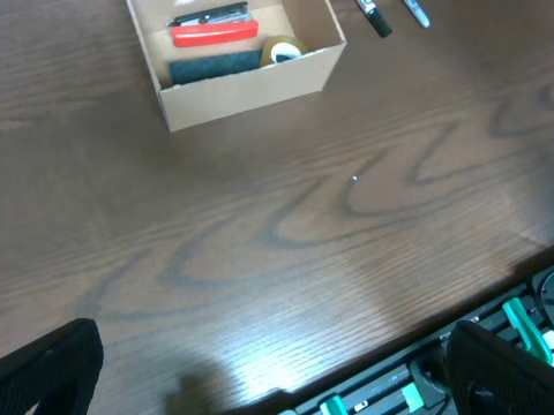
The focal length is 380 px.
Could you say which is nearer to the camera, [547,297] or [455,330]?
[455,330]

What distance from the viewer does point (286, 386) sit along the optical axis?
394 mm

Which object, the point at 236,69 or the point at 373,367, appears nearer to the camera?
the point at 373,367

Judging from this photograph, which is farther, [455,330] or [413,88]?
[413,88]

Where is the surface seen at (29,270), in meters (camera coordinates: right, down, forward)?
(-0.256, 0.065, 0.380)

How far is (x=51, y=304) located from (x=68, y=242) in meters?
0.065

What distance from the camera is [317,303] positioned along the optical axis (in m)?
0.416

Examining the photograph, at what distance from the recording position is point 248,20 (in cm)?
44.9

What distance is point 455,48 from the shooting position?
0.508 m

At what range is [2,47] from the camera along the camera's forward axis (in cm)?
42.0

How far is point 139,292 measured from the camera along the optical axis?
39.1 centimetres

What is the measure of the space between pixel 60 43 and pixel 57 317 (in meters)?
0.312

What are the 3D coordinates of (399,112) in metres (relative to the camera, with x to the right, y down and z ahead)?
(0.156, -0.121, 0.477)

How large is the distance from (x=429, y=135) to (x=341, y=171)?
129mm

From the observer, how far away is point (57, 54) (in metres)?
0.427

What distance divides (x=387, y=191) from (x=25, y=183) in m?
0.407

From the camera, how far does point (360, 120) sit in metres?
0.467

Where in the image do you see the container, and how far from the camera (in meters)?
(256, 93), 0.407 meters
